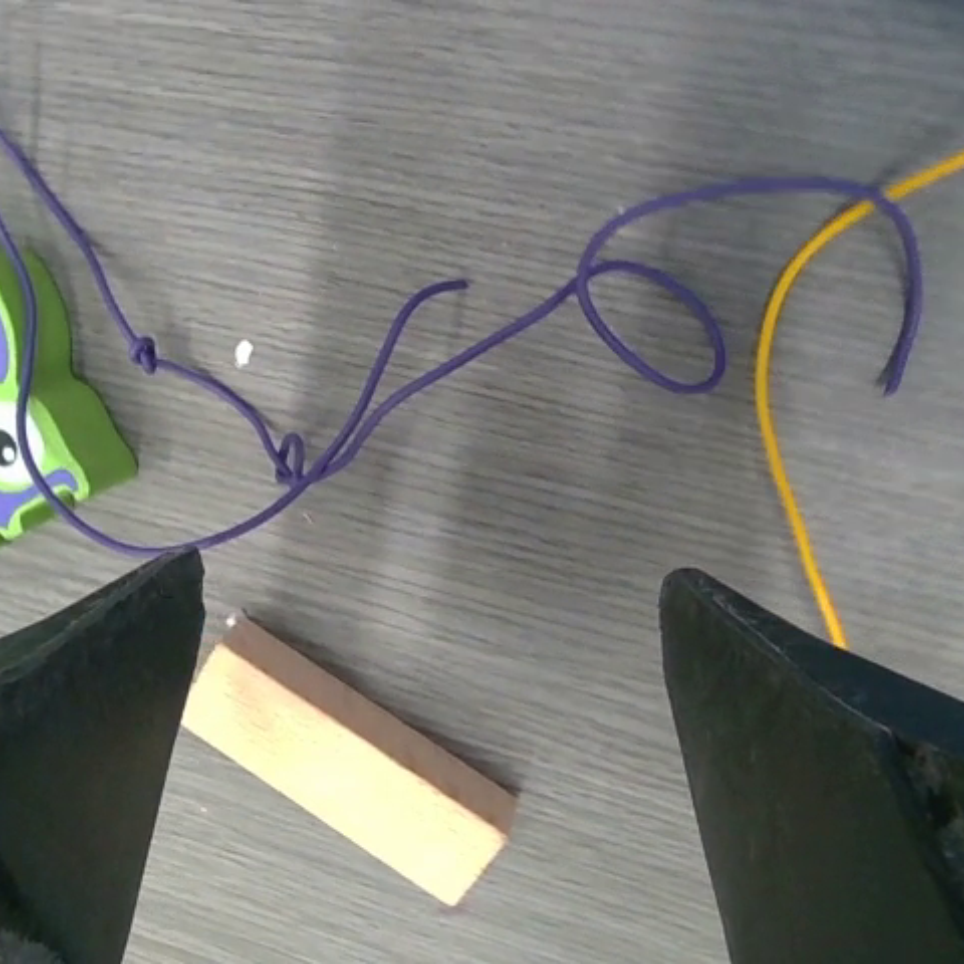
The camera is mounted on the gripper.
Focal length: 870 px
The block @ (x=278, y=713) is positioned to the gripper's left.
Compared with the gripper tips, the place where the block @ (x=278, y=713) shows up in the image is lower.
